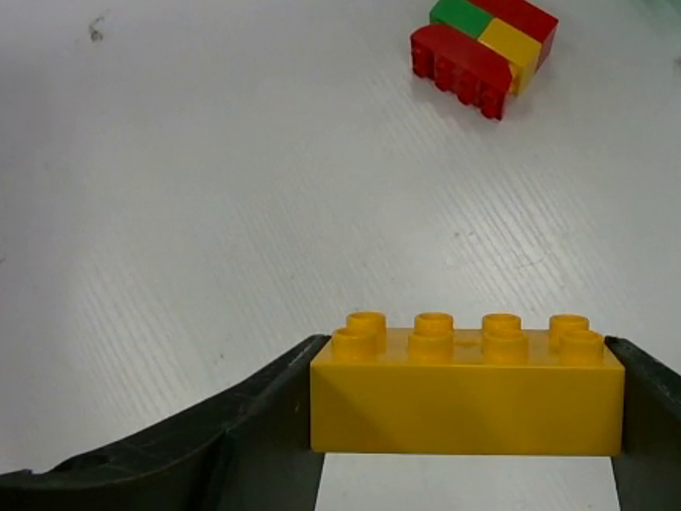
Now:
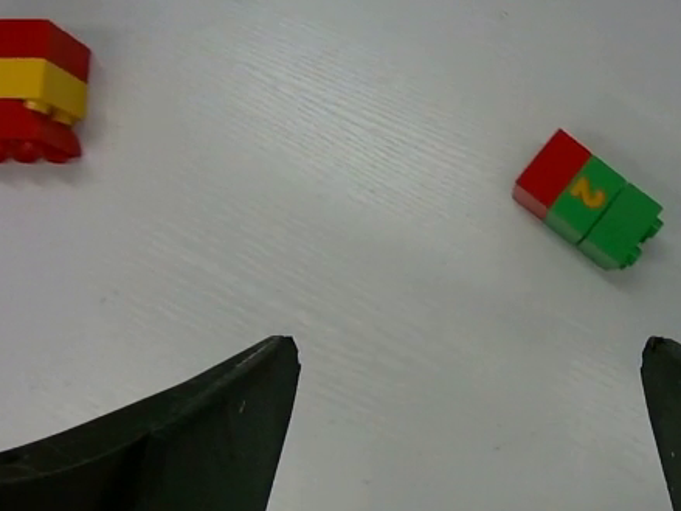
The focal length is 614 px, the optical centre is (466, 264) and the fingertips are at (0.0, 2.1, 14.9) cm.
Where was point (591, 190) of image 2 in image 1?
out of view
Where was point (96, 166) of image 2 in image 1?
[507, 135]
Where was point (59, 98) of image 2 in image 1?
[524, 74]
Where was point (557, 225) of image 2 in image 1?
out of view
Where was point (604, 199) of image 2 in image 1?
out of view
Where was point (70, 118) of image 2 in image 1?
[513, 90]
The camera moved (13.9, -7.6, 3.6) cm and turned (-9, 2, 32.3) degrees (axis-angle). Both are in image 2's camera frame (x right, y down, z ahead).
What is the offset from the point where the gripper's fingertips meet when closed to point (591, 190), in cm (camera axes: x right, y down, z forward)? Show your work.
Match in image 1: out of view, so can't triangulate
Depth by eye ~ 26.4 cm
Right of the camera = (x - centre x) * depth / focal length = (591 - 466) * 26.4 / 614 = 5.4 cm
Down from the camera = (y - centre y) * depth / focal length = (190 - 264) * 26.4 / 614 = -3.2 cm
Offset = (right, down, depth) - fingertips = (5.4, -3.2, 26.4) - (0.0, 2.1, 14.9) = (5.4, -5.3, 11.5) cm
Is that point where the fingertips would close? no
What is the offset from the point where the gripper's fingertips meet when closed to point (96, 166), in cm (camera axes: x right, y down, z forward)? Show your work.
Match in image 1: (507, 135)
Lens distortion: small
With the camera's turn undone = (507, 135) rotated by (9, -2, -32.3) degrees = (382, 39)
Disparity in x = 382 - 96 = 286 px
Pixels from centre = 382 - 466 = -84 px
Depth = (focal length * move right - pixels from centre * move ahead) / disparity = (614 * 13.9 - (-84) * 3.6) / 286 = (8534.6 - (-302.4)) / 286 = 8837 / 286 = 30.9 cm
Right of the camera ~ -18.8 cm
Down from the camera ~ -5.0 cm
Offset = (right, down, depth) - fingertips = (-18.8, -5.0, 30.9) - (0.0, 2.1, 14.9) = (-18.8, -7.1, 16.0) cm
Is that point where the fingertips would close? no
